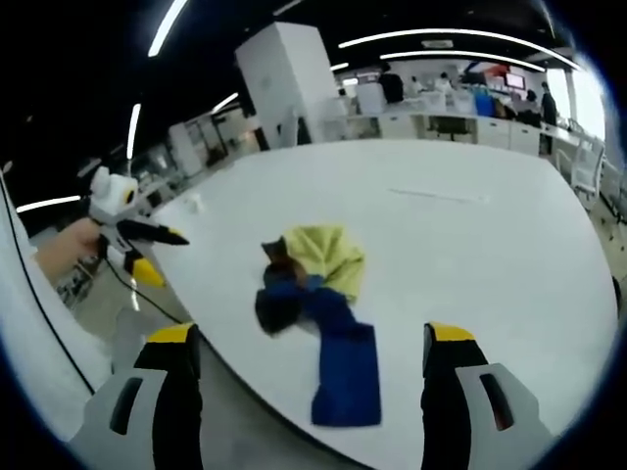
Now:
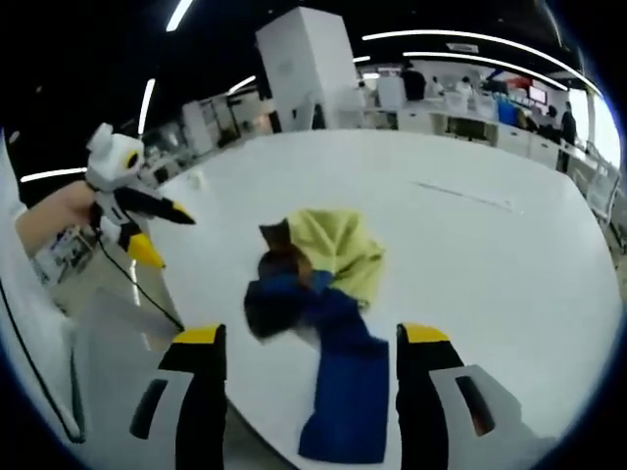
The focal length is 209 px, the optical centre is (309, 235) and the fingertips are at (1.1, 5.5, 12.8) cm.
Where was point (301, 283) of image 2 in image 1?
[299, 286]
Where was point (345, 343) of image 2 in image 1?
[338, 329]
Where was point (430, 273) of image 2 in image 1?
[405, 269]
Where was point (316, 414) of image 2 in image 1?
[322, 389]
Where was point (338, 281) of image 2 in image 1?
[329, 282]
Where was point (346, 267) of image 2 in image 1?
[334, 271]
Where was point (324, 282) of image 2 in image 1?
[317, 283]
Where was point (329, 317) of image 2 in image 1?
[324, 311]
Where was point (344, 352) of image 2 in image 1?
[339, 336]
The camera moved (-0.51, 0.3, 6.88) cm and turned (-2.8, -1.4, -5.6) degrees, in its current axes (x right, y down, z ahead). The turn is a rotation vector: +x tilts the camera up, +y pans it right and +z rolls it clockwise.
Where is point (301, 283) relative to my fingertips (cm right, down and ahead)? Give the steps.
Same point in image 1: (299, 286)
Lens distortion: small
With the camera's turn undone = (299, 286) rotated by (2.8, 1.4, 5.6) degrees = (300, 274)
Parallax in y = 274 - 283 = -9 px, too small to triangulate
Depth ≈ 22.9 cm
Right of the camera = (x - centre x) * depth / focal length = (301 - 309) * 22.9 / 209 = -0.9 cm
Down from the camera = (y - centre y) * depth / focal length = (283 - 235) * 22.9 / 209 = 5.3 cm
From the fingertips = (right, down, depth) - fingertips = (-0.9, 5.3, 22.9) - (1.1, 5.5, 12.8) = (-2.0, -0.2, 10.1) cm
Between the fingers? no
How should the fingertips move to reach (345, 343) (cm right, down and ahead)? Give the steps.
Same point in image 1: (338, 329)
Lens distortion: too large to triangulate
Depth ≈ 20.8 cm
Right of the camera ≈ 3.9 cm
Down from the camera ≈ 12.0 cm
From the fingertips = (right, down, depth) - fingertips = (3.9, 12.0, 20.8) - (1.1, 5.5, 12.8) = (2.8, 6.5, 8.0) cm
Between the fingers? no
